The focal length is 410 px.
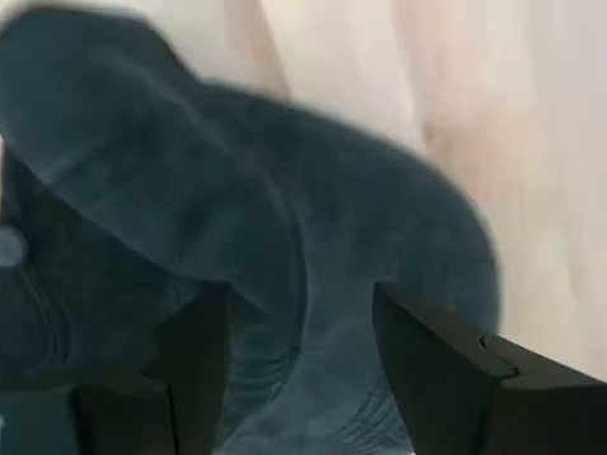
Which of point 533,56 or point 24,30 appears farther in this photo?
point 533,56

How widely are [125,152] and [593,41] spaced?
0.187m

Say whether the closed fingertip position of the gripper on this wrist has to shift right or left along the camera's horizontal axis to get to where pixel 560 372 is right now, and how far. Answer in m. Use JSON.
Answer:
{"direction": "right", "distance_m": 0.038}

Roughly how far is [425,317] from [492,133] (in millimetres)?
118

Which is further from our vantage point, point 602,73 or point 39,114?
point 602,73

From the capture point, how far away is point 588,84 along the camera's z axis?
0.564ft

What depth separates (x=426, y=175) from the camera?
171 millimetres

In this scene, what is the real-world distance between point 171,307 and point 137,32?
11.1 centimetres

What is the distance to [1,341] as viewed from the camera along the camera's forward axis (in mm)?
169

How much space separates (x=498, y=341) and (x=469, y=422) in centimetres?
1.6

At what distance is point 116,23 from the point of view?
148 mm

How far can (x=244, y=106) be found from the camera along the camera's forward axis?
0.522 ft

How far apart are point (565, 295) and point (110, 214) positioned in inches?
7.85

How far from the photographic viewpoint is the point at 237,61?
0.158 meters

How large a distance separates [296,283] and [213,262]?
0.035 m

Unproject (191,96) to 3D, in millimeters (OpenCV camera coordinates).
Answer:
(-44, -51, 156)

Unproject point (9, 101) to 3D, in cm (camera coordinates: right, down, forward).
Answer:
(-11.4, -4.9, 14.8)

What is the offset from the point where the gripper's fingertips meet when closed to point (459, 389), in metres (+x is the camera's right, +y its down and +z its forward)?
(0.025, 0.007, -0.041)

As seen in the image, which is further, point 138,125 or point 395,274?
point 395,274

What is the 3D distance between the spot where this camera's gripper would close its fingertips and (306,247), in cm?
5.8

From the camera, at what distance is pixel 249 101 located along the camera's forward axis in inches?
6.26

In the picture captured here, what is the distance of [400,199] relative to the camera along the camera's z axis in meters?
0.170

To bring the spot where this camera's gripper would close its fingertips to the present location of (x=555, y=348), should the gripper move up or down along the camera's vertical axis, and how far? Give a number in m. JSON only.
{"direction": "down", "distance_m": 0.035}

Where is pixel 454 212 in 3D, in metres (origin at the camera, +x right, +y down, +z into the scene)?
(0.062, -0.006, 0.174)

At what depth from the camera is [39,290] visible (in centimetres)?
16.6
